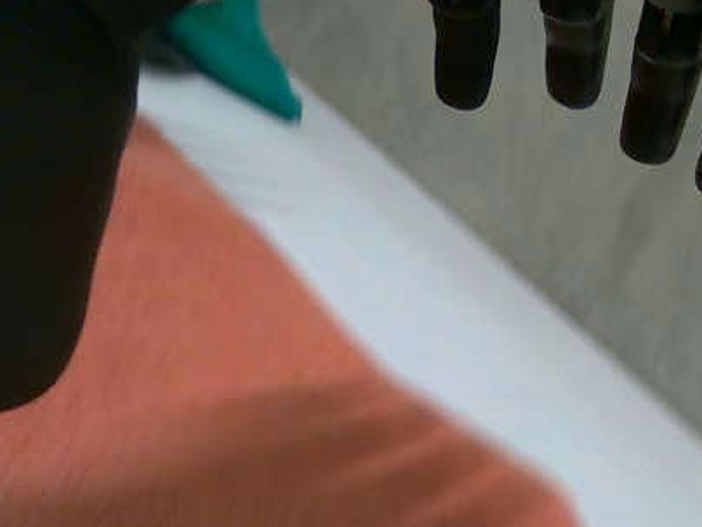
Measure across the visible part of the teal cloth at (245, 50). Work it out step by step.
Physical size ≈ 12.4 cm
Edge pixels: (206, 4), (300, 116)
Size in pixels = √((300 - 206)² + (116 - 4)²) = 146 px
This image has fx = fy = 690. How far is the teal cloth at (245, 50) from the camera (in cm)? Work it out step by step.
Distance from the camera = focal length · physical size / size in pixels = 690 · 12.4 / 146 = 58.6 cm
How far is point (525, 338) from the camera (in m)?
0.54
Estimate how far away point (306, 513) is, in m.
0.23
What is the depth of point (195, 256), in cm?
32.0
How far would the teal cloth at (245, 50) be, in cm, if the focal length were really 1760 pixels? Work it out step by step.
Distance from the camera = focal length · physical size / size in pixels = 1760 · 12.4 / 146 = 149.5 cm
